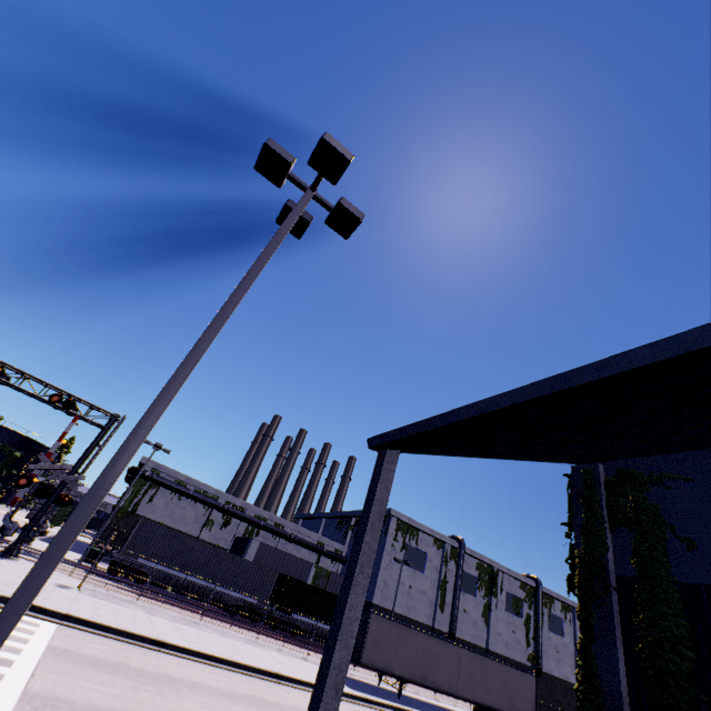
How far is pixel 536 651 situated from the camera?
2005 inches

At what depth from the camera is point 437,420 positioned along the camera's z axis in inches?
190

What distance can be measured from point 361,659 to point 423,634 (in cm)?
483

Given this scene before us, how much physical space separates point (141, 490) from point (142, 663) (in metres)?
36.2

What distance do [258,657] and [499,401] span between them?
21.3 m

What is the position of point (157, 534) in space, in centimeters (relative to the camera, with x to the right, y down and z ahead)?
(-1549, 1401, 2777)

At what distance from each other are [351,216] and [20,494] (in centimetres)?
2394

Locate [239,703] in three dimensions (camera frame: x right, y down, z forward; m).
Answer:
(-3.76, 11.27, 11.50)

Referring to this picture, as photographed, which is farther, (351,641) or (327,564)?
(327,564)

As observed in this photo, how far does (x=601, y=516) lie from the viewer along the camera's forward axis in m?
7.99

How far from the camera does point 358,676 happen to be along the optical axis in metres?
26.3

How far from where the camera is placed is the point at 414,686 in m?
29.5

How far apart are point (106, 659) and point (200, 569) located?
19553 millimetres

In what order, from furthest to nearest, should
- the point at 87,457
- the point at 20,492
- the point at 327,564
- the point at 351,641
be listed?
the point at 327,564 → the point at 87,457 → the point at 20,492 → the point at 351,641

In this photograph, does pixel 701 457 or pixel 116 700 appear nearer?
pixel 701 457

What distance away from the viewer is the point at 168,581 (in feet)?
88.5

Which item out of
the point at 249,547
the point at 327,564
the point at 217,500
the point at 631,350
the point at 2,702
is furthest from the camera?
the point at 327,564

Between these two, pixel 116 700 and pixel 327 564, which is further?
pixel 327 564

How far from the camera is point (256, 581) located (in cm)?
3006

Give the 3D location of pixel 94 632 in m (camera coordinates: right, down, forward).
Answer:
(-9.52, 10.12, 12.98)

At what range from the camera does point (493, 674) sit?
24906mm

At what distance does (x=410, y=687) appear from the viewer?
28.7 m

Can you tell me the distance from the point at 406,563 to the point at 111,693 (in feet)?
129
